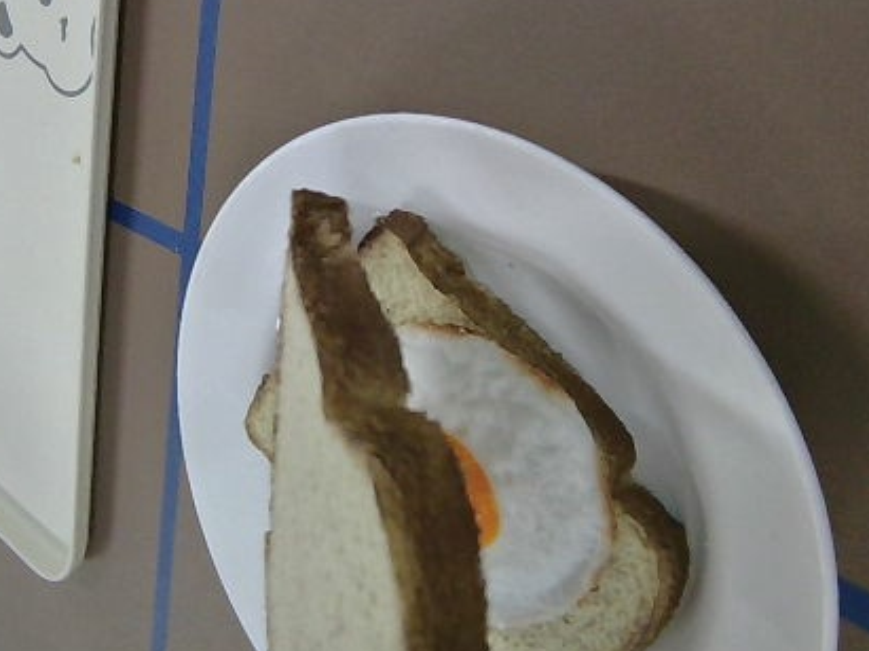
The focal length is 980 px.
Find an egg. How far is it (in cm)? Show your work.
Location: (523, 444)
Opposite edges: (468, 332), (569, 604)
Span in pixels = √((569 − 468)² + (604 − 332)²) = 290 px
Physical span ≈ 7.8 cm
Depth = focal length × physical span ÷ span in pixels = 980 × 7.8 ÷ 290 = 26.4 cm
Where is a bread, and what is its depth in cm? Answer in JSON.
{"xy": [377, 605], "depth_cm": 12.7}
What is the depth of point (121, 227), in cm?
42.9
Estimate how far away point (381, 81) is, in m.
0.315
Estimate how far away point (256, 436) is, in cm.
34.0
